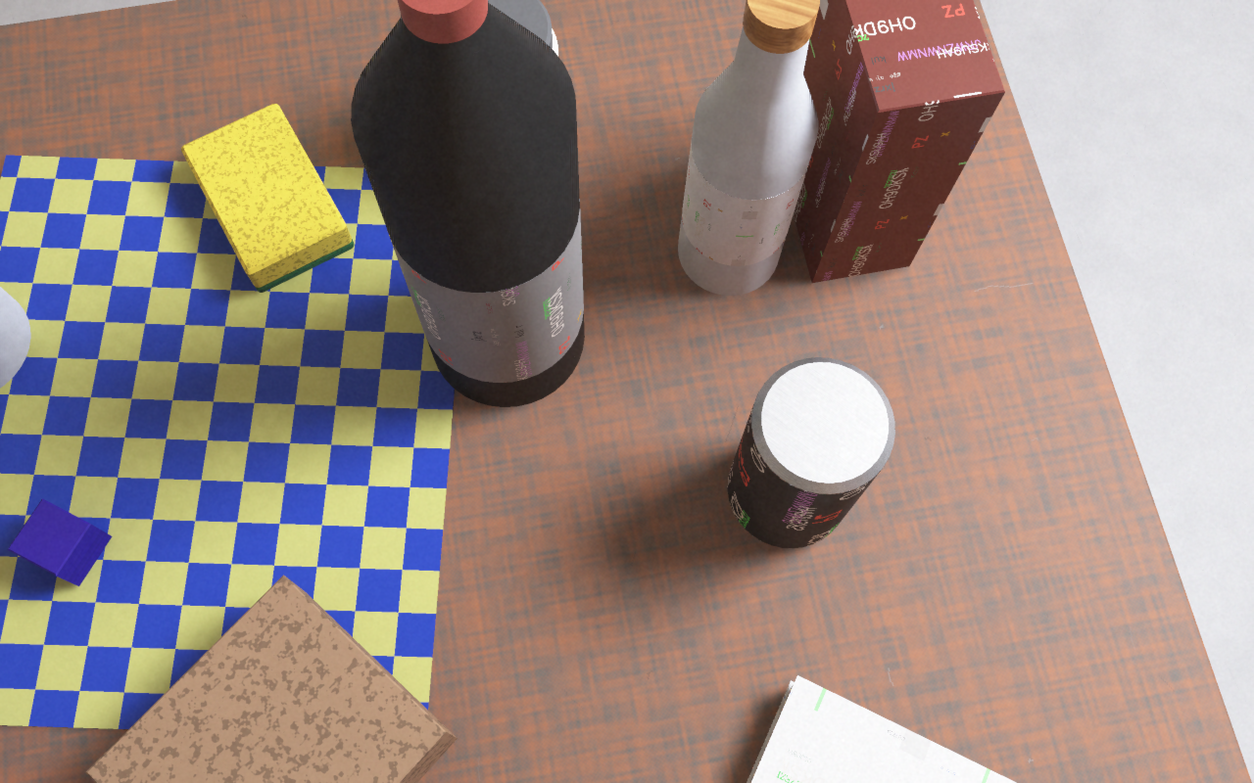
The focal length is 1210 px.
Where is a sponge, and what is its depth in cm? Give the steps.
Position in the image: (267, 198)
Opposite edges: (229, 123), (307, 270)
Apparent size = √((307 − 229)² + (270 − 123)²) = 166 px
Physical size ≈ 9.9 cm
Depth = focal length × physical size / apparent size = 1210 × 9.9 / 166 = 72.2 cm
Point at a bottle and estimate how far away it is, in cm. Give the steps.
Position in the image: (749, 152)
Opposite edges: (691, 137), (811, 153)
Apparent size = √((811 − 691)² + (153 − 137)²) = 121 px
Physical size ≈ 5.7 cm
Depth = focal length × physical size / apparent size = 1210 × 5.7 / 121 = 57.0 cm
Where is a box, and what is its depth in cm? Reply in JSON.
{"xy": [280, 710], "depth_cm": 57.3}
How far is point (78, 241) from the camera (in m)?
0.71
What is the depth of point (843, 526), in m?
0.66
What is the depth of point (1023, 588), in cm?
65.1
